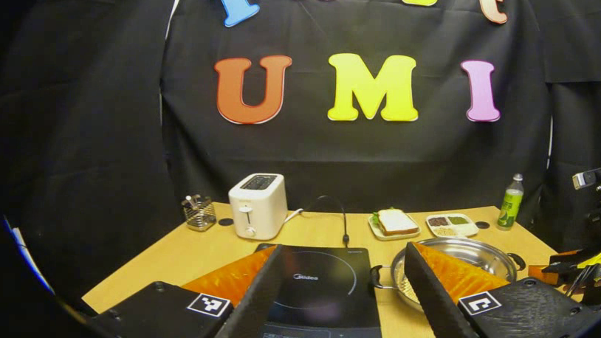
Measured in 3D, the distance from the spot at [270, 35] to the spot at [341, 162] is 26.4 in.
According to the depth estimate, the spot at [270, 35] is 32.7 in from the camera.
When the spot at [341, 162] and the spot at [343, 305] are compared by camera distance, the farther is the spot at [341, 162].
